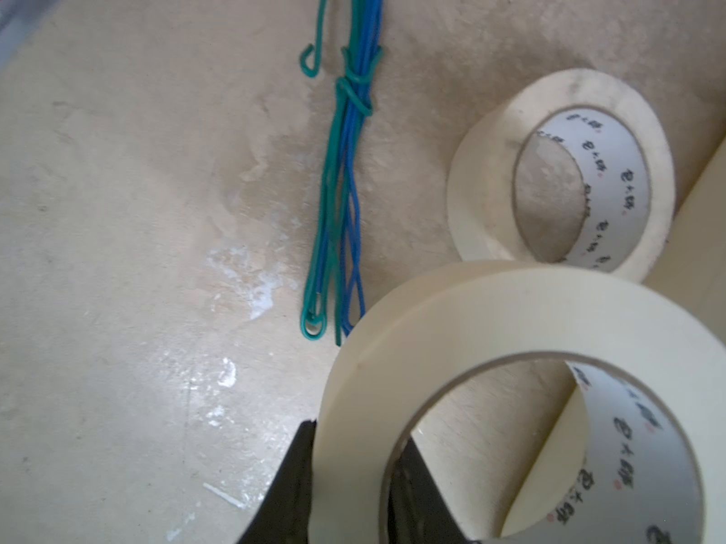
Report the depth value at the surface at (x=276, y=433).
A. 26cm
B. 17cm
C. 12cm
B. 17cm
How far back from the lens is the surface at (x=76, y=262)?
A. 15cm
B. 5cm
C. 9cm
A. 15cm
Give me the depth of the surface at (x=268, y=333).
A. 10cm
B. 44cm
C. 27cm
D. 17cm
D. 17cm
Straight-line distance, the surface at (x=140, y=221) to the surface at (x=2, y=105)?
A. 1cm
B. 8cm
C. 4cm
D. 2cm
B. 8cm
